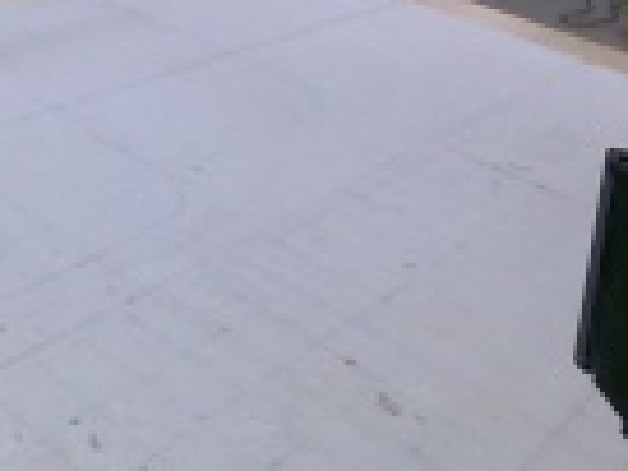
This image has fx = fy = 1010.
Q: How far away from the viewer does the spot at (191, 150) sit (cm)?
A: The spot at (191, 150) sits about 43.8 cm away.
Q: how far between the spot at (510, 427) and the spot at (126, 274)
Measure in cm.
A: It comes to 13.1 cm.
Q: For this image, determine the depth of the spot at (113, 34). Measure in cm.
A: Depth: 53.6 cm.
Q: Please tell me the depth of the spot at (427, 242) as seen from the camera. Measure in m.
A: Roughly 0.407 m.
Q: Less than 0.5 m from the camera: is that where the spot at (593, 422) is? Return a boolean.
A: true
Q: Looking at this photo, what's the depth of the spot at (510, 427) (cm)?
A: I'd say 32.0 cm.
